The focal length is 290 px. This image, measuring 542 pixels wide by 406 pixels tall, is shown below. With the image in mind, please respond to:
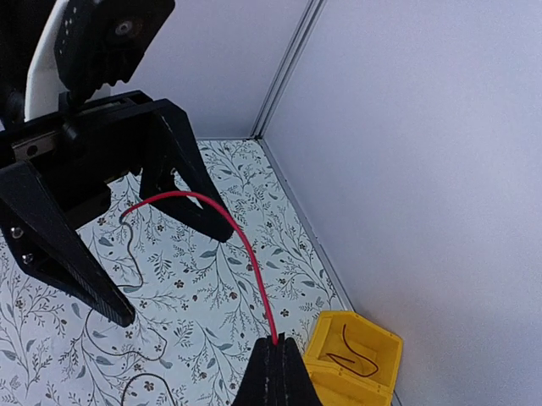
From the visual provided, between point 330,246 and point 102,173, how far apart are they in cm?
60.1

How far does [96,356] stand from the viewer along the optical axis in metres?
0.363

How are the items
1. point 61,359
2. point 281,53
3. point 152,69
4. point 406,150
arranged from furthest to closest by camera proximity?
point 281,53
point 152,69
point 406,150
point 61,359

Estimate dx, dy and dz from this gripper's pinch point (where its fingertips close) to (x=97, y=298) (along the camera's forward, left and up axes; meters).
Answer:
(0.002, 0.070, 0.014)

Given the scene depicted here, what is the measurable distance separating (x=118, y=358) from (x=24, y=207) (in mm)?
422

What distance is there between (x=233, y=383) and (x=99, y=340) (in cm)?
23.7

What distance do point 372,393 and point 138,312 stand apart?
1.435ft

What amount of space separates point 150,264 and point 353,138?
48.4cm

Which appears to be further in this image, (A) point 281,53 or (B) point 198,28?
(A) point 281,53

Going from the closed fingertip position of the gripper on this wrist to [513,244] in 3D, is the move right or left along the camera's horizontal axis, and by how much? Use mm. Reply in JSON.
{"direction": "right", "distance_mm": 354}

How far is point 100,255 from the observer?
18.66 inches

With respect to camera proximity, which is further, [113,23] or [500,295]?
[500,295]

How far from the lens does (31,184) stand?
0.275ft

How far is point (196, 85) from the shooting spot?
0.696 m

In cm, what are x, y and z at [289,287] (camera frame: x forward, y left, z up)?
(58.5, -3.5, -18.0)

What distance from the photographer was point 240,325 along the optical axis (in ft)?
1.625

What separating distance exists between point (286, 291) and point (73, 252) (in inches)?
20.74

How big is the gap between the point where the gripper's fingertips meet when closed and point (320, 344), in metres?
0.448

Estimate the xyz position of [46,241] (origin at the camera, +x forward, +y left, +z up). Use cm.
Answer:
(8.3, 8.3, -1.5)

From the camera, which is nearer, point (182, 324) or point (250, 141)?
point (182, 324)

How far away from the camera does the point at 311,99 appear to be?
68.8cm

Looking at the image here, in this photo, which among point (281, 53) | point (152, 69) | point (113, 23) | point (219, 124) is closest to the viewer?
point (113, 23)

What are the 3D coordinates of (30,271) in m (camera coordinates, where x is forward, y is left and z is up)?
(0.107, 0.122, -0.035)

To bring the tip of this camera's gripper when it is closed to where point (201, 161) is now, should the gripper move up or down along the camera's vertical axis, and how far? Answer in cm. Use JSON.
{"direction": "up", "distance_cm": 7.4}

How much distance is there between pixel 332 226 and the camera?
2.204 ft

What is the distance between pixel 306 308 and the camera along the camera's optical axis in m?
0.567

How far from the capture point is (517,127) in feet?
0.979
